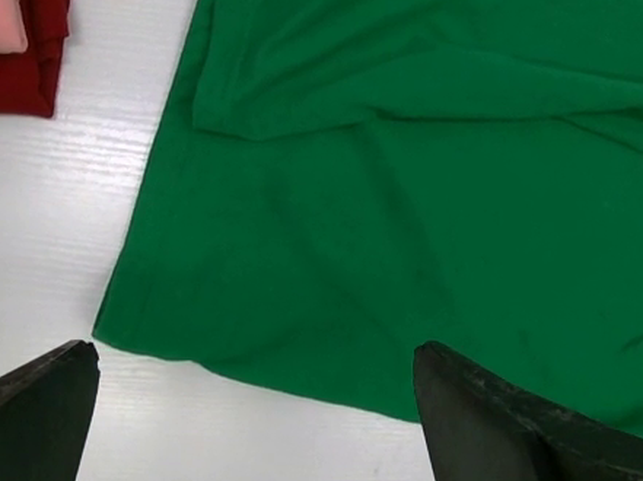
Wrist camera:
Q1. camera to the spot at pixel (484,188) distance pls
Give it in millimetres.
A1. 343 millimetres.

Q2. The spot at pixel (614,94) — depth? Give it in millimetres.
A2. 342 millimetres.

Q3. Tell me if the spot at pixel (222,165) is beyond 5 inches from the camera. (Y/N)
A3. Y.

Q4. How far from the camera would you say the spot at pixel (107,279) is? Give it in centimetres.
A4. 31.3 centimetres.

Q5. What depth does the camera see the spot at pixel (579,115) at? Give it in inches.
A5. 13.5 inches.

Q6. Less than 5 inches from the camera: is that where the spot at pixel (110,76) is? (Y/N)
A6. N.

